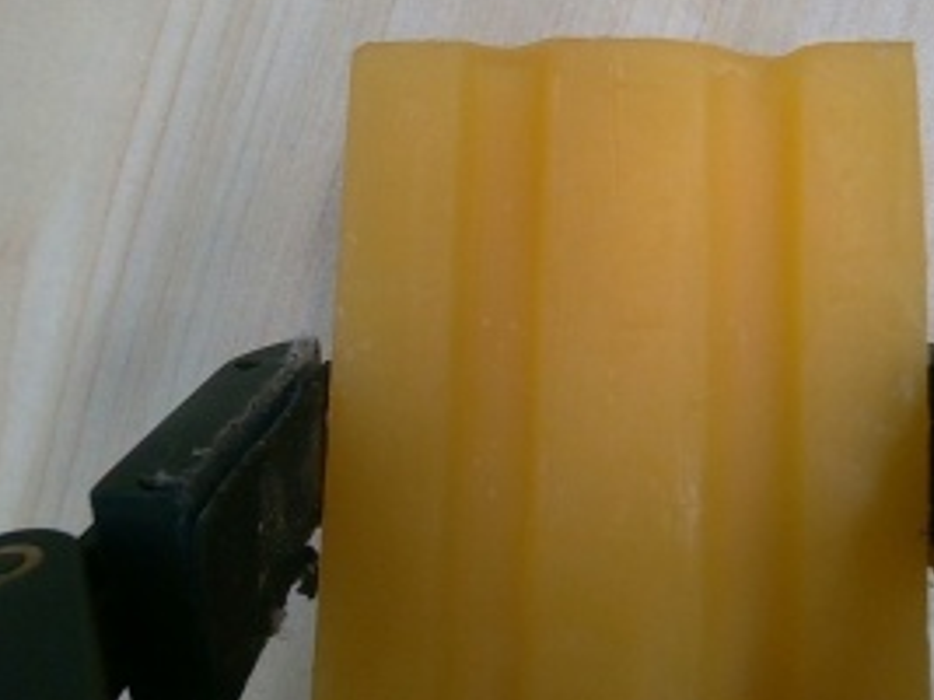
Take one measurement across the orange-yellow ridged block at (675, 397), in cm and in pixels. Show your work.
Real span ≈ 5.9 cm
Edge pixels: (334, 397), (925, 397)
Apparent span = 925 − 334 = 591 px
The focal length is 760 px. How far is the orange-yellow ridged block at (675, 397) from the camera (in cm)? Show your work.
Distance = focal length × real span ÷ apparent span = 760 × 5.9 ÷ 591 = 7.6 cm
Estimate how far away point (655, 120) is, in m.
0.084
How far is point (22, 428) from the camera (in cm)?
12.5
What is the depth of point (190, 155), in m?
0.129
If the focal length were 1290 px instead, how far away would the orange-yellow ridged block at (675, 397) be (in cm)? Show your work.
Distance = focal length × real span ÷ apparent span = 1290 × 5.9 ÷ 591 = 12.9 cm
